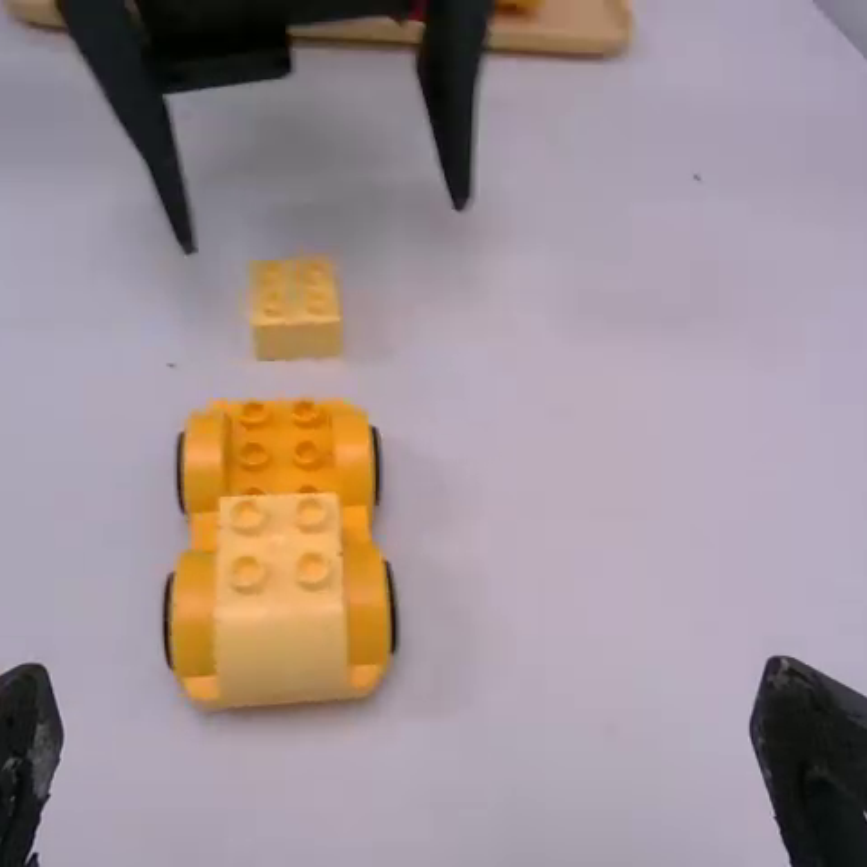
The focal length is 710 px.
[request] To slide the pale yellow block near (282,627) toward the centre of the photo, which side of it should you push on, left or right?
A: right B: left
[reply] B
[request] If someone blew on the black wheel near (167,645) from the side facing the middle of the photo, which way would it drift in the image, left or right?
A: right B: left
[reply] B
[request] Would a gripper starting at the left edge of the image have more or less risk of hitting the black wheel than one at the right edge?
A: more B: less
[reply] A
[request] To find the pale yellow block near (282,627) in a copy of this photo flipped top-to-bottom, should you look on the left or right?
A: left B: right
[reply] A
